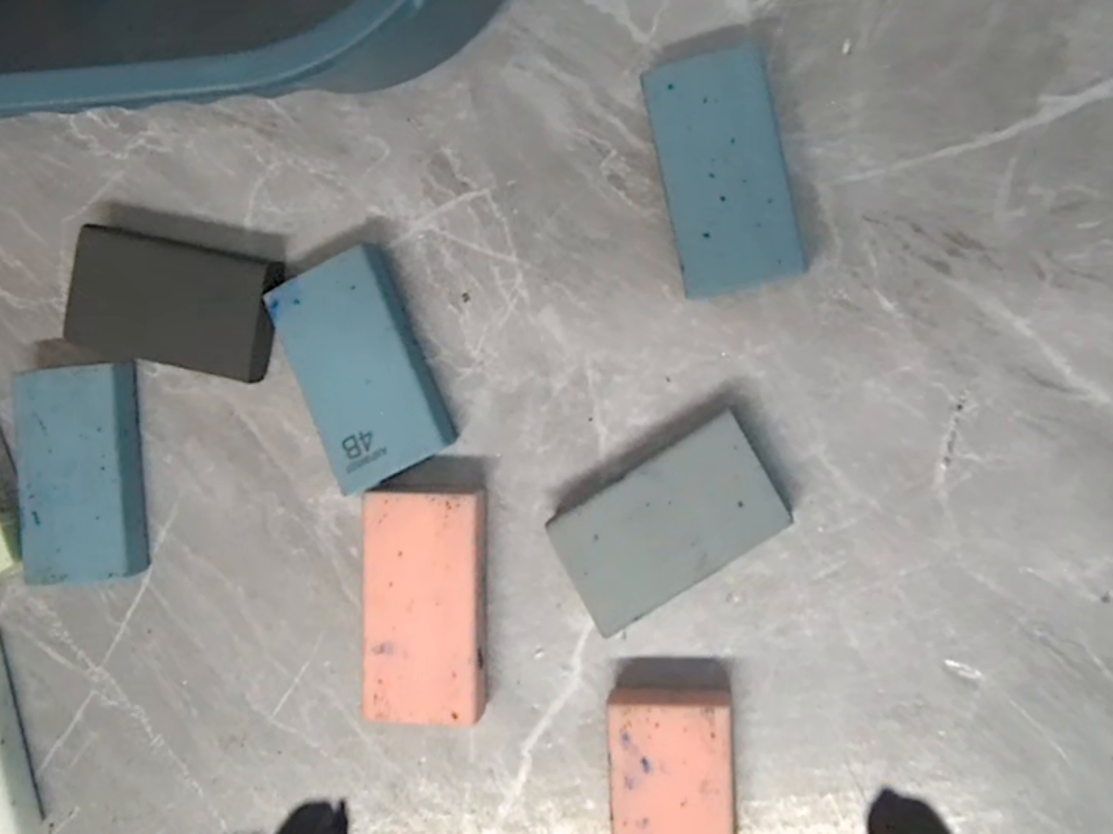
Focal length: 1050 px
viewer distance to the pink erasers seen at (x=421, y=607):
216 millimetres
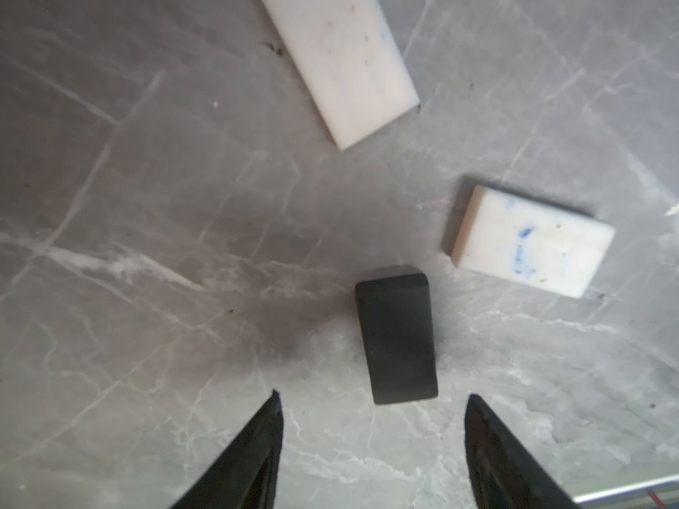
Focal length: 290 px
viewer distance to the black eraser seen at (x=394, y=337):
98 millimetres
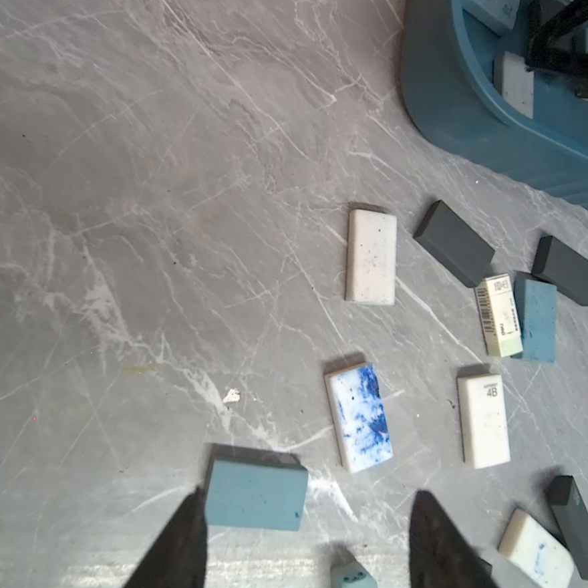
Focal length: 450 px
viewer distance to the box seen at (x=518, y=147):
221 millimetres
